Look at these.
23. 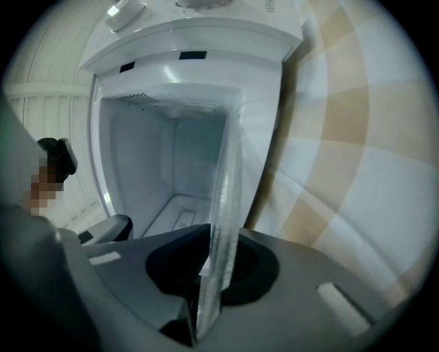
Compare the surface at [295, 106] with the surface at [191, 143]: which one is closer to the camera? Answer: the surface at [295, 106]
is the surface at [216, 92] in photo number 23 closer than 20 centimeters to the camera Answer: yes
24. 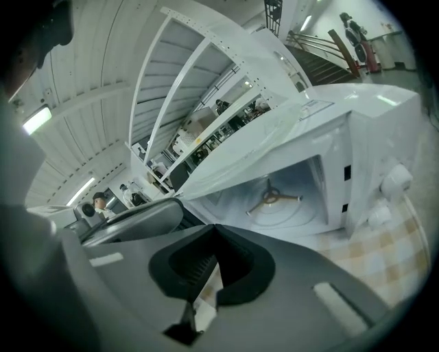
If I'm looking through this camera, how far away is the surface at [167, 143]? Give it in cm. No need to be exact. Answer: 178 centimeters
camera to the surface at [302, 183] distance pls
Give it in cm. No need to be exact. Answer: 25 centimeters
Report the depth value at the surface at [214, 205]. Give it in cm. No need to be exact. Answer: 35 centimeters
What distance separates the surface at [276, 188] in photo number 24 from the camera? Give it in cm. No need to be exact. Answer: 32 centimeters
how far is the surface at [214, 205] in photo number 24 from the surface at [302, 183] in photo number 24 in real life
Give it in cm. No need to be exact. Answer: 29 centimeters
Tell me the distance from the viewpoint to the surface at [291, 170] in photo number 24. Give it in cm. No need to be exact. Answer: 32 centimeters
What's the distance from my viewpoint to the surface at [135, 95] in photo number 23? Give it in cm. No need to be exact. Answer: 9 centimeters
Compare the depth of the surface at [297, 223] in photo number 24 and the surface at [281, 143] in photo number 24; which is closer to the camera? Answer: the surface at [281, 143] in photo number 24
